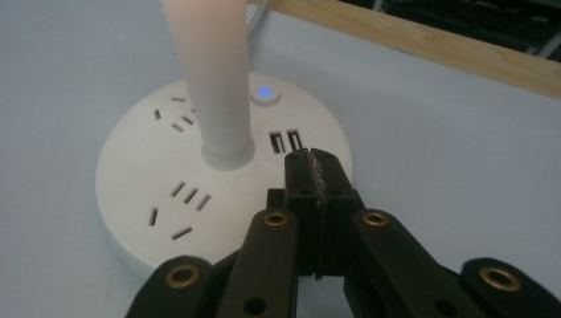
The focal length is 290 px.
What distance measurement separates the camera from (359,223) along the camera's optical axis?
7.0cm

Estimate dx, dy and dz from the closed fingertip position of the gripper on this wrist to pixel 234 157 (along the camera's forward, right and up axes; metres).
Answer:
(0.010, -0.028, 0.007)

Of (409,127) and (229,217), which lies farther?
(409,127)

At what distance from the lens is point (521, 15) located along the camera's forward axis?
59.57 inches

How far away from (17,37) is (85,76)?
75mm

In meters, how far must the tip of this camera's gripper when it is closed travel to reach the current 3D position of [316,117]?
0.05

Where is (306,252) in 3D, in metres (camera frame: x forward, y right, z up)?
(0.080, 0.007, -0.026)

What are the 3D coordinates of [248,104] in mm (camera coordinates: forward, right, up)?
(107, -12, 20)

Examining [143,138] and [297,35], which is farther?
[297,35]

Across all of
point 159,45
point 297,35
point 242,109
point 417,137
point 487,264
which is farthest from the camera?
point 297,35

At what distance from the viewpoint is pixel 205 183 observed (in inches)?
4.79

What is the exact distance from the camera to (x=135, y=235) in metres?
0.11

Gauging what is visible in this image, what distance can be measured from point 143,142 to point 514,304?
0.447 feet

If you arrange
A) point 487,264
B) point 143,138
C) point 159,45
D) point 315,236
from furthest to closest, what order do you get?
1. point 159,45
2. point 143,138
3. point 315,236
4. point 487,264

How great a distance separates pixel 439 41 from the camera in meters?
0.29

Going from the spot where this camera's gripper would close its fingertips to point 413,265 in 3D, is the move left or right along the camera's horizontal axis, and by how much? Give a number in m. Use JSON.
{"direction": "right", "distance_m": 0.017}

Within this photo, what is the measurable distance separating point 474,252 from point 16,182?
23.7 cm

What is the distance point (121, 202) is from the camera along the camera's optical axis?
0.12 m

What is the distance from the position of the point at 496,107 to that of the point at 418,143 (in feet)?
0.27

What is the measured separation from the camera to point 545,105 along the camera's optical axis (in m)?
0.22

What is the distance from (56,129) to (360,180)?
7.15 inches

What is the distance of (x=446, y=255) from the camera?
14.2cm

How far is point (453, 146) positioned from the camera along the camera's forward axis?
185 millimetres

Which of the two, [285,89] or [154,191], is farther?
[285,89]

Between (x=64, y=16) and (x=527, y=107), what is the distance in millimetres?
376

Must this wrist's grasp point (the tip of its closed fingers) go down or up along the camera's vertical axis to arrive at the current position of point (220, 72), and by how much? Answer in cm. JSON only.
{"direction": "up", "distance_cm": 3.3}

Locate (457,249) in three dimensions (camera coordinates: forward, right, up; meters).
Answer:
(0.144, 0.089, -0.046)
